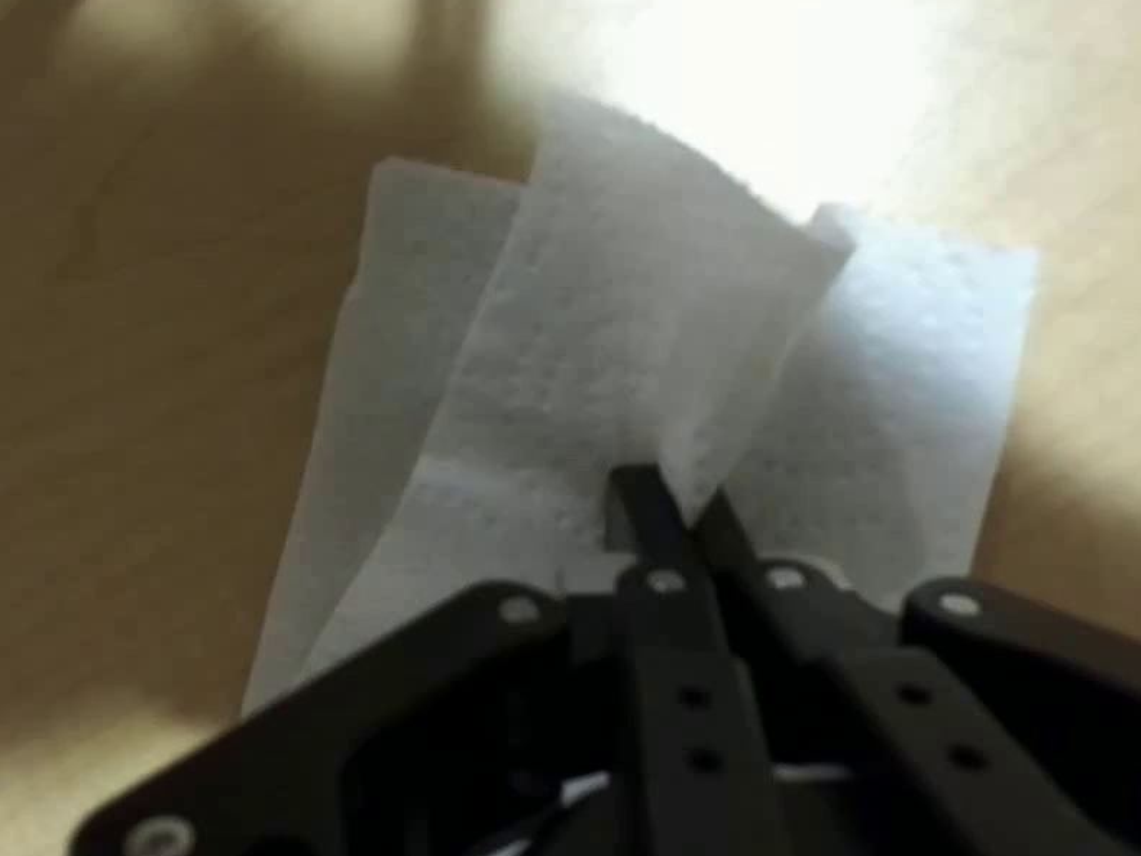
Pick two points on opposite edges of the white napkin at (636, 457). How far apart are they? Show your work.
Real size: about 11.1 cm
Endpoints: (325, 382), (974, 540)
Size in pixels = sqrt((974 - 325)^2 + (540 - 382)^2) = 668 px
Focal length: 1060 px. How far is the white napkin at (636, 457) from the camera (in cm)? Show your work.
Depth = focal length * real size / size in pixels = 1060 * 11.1 / 668 = 17.6 cm
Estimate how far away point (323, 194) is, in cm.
18.9
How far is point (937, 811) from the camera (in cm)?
8.2
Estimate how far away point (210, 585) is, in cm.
19.6
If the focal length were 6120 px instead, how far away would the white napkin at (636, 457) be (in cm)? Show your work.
Depth = focal length * real size / size in pixels = 6120 * 11.1 / 668 = 101.7 cm
